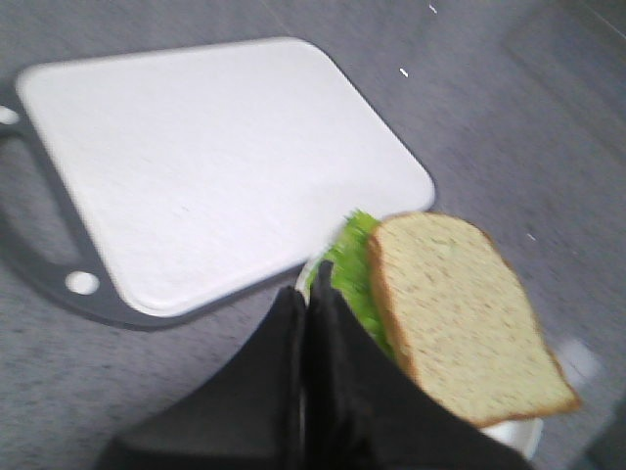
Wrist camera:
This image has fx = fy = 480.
Question: Estimate how far from the lens point (290,359) is. In centimetres, please. Number only.
Answer: 8.7

Question: Checking: how far is point (143,56) from my camera right now (centimetres)? Number only.
Answer: 44.7

Question: Check: point (394,119) nearer than 20 centimeters to camera?
Answer: No

Question: Tell me how much more distant point (129,36) is than point (201,338). In centimetres, please. Number only.
Answer: 15.5

Question: What's the camera depth reading for point (379,319) (centimetres)? Number only.
Answer: 31.5

Question: Guess how far point (595,65) is from the lens. In centimetres, please. Number only.
Answer: 76.6

